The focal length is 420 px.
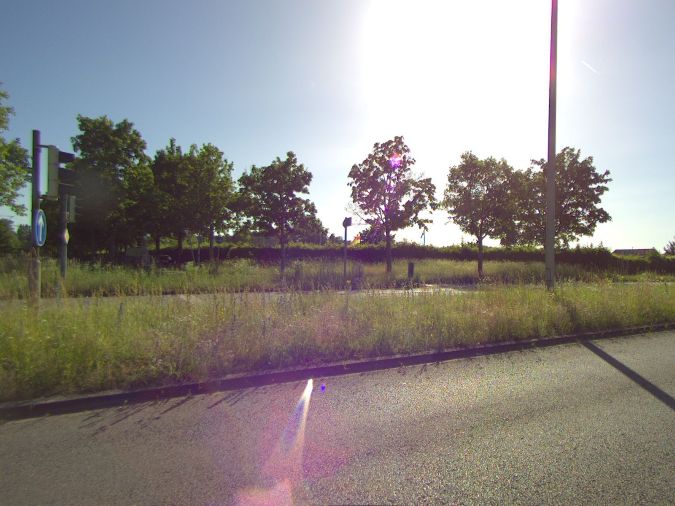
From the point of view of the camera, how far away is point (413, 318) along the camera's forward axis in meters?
7.18

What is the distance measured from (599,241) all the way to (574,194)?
28.6ft

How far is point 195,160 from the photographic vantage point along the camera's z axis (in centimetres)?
3729

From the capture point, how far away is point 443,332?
6.83 meters

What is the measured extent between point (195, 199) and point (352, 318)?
38.4 metres

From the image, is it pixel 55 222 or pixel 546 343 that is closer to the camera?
pixel 546 343

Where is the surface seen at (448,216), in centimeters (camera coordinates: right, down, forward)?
(1032, -322, 3810)

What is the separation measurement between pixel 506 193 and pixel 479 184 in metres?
3.29

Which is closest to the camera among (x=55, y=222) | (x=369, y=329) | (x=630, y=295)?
(x=369, y=329)

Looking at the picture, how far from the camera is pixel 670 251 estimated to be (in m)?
58.9

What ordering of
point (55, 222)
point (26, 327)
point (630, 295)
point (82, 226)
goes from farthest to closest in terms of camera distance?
point (55, 222) > point (82, 226) > point (630, 295) > point (26, 327)

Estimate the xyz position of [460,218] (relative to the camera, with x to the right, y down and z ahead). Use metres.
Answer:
(11.39, -3.05, 37.60)

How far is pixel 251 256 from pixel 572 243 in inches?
1406

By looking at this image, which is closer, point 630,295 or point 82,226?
point 630,295

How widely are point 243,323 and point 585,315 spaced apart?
691 cm

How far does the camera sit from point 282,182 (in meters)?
31.0

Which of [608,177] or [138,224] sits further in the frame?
[138,224]

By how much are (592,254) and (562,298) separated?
42578mm

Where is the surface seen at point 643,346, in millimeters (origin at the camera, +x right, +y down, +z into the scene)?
(5273, 1548, 6818)

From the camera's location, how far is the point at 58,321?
17.4 ft

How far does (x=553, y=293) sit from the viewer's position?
951 centimetres

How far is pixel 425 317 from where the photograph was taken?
7504mm

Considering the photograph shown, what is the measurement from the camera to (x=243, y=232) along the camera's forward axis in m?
40.9
